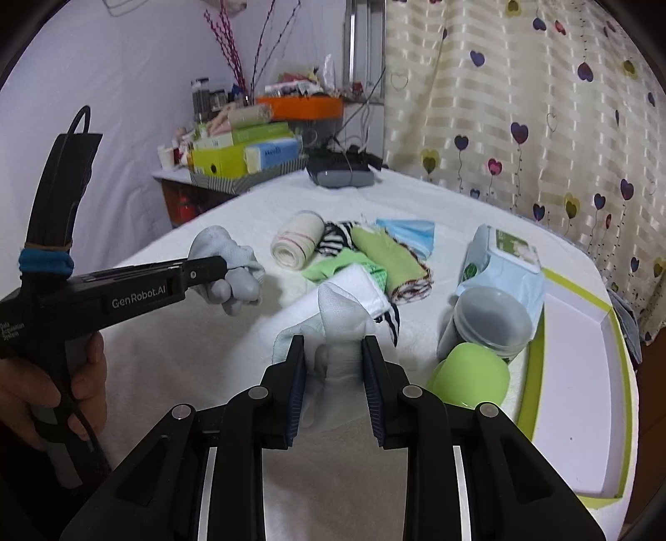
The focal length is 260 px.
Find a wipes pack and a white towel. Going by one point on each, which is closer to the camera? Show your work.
Wipes pack: pixel (500, 260), depth ≈ 20.8 cm
White towel: pixel (296, 239), depth ≈ 28.0 cm
Compare the depths: 20.8 < 28.0
Closer: wipes pack
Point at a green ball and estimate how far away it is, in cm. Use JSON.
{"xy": [473, 376], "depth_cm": 12.8}
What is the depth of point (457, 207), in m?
0.462
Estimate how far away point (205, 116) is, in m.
0.833
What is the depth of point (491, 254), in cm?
21.4
